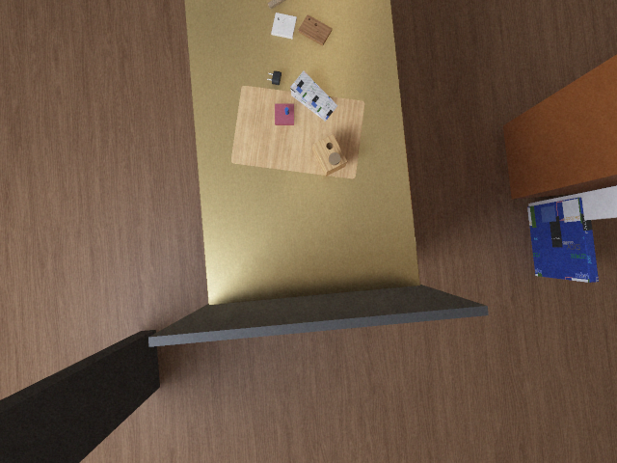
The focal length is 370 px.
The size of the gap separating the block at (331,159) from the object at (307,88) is 6.7 cm.
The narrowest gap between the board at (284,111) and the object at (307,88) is 1.9 cm.
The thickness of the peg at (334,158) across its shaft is 3.6 cm.
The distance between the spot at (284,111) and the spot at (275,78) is 10.8 cm.
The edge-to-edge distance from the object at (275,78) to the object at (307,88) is 5.0 cm.
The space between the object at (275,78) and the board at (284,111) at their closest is 6.2 cm.
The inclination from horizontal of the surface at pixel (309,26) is 1°.
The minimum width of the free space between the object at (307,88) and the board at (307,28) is 13.0 cm.
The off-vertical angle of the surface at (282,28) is 86°.
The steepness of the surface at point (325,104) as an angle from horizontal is 24°.
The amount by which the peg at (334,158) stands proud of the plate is 1.8 cm.
